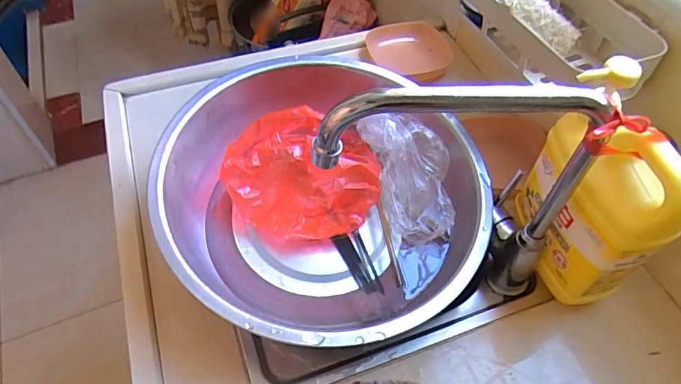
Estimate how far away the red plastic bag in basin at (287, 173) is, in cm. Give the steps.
Edges: (219, 172), (380, 172)
Actual size ≈ 20.1 cm
Size in pixels = 380 - 219 = 161 px
Focal length ≈ 460 px
Distance from the camera = focal length · actual size / size in pixels = 460 · 20.1 / 161 = 57.4 cm
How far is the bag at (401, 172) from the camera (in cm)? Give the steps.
Edges: (394, 113), (438, 242)
Actual size ≈ 17.0 cm
Size in pixels = √((438 - 394)² + (242 - 113)²) = 136 px
Distance from the camera = focal length · actual size / size in pixels = 460 · 17.0 / 136 = 57.5 cm
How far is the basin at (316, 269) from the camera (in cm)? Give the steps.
Edges: (146, 200), (491, 203)
Actual size ≈ 41.0 cm
Size in pixels = √((491 - 146)² + (203 - 200)²) = 345 px
Distance from the camera = focal length · actual size / size in pixels = 460 · 41.0 / 345 = 54.7 cm
